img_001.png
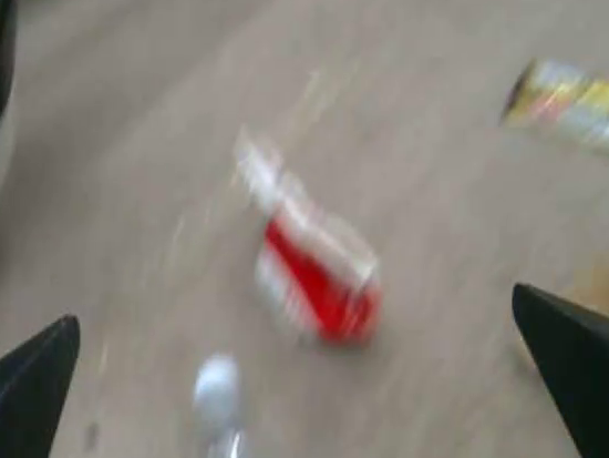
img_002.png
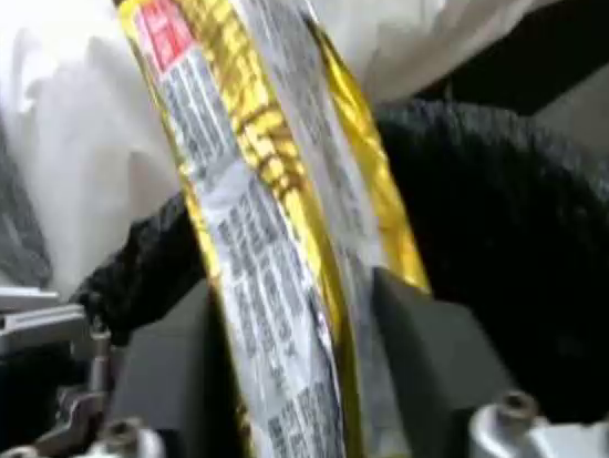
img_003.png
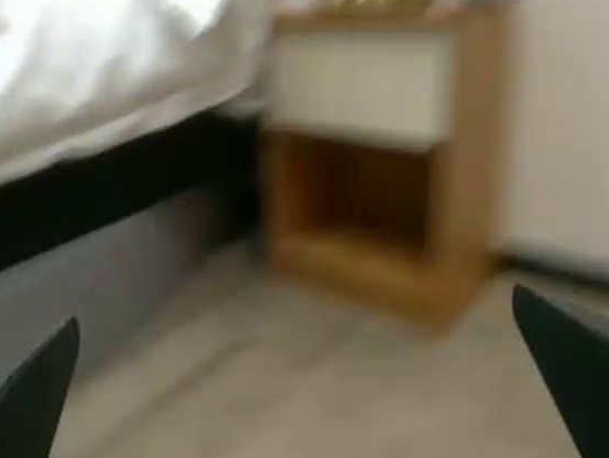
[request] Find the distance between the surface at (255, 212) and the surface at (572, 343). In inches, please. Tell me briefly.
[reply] Straight line: 55.0 inches.
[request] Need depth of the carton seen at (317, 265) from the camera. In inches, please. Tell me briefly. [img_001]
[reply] Estimated at 15.7 inches.
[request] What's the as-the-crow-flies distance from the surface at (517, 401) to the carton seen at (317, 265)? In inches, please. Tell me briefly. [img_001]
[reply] Looks like 5.8 inches.
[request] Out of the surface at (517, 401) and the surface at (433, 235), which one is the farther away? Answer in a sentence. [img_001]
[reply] That's the surface at (433, 235).
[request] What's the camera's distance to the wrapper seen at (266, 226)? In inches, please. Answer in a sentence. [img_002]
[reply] It's roughly 4.6 inches from the lens.
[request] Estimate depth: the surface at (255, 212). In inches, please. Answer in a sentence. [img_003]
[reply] It's about 58.9 inches away.
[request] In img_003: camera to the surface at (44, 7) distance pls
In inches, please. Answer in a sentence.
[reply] The surface at (44, 7) sits about 29.6 inches away.
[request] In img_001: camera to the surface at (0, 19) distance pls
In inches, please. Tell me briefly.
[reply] Looks like 13.0 inches.
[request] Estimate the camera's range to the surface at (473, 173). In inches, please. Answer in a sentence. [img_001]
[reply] It's roughly 18.8 inches from the lens.
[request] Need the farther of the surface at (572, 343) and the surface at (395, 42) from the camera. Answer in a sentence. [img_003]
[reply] I think the surface at (395, 42).
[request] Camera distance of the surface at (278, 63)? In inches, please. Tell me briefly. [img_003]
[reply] Maybe 42.9 inches.
